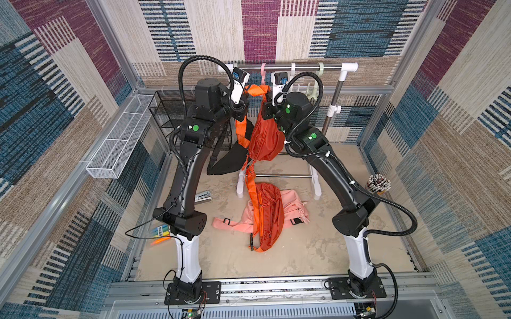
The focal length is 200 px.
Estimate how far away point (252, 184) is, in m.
0.975
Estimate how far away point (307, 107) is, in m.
0.514
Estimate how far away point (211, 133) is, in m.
0.503
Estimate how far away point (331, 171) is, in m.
0.523
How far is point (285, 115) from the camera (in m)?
0.550
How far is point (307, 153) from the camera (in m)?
0.548
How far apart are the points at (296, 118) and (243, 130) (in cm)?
27.7
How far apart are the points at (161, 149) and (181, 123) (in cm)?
78.6
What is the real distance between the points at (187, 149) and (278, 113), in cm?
28.1
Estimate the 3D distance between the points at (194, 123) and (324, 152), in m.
0.333
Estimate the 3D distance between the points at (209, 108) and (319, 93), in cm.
27.6
